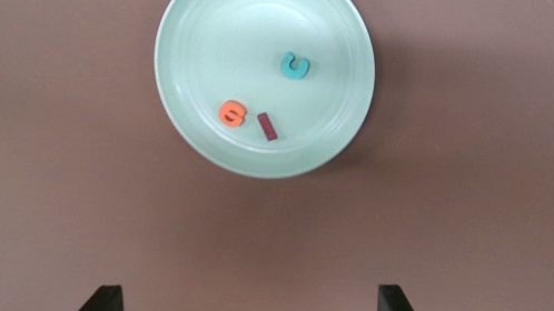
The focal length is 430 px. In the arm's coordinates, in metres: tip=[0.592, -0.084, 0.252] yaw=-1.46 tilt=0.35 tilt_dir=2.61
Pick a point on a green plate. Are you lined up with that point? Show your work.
Green plate: at (198, 48)
Where the gripper would land: (325, 103)
Offset right in the picture ≈ -0.116 m
Offset up in the picture ≈ 0.048 m
Picture right, in the arm's axes = (cos(yaw), sin(yaw)) = (cos(-1.46), sin(-1.46)) = (0.111, -0.994)
Picture up, in the arm's axes = (-sin(yaw), cos(yaw)) = (0.994, 0.111)
Move = offset right * picture right + offset up * picture up = -0.116 * (0.111, -0.994) + 0.048 * (0.994, 0.111) = (0.035, 0.121) m
Goal = tip + move = (0.592, -0.084) + (0.035, 0.121) = (0.627, 0.037) m
Length of the move = sqrt(0.035^2 + 0.121^2) = 0.126 m
Lined up (within 0.02 m)? 0.126 >= 0.02, so no
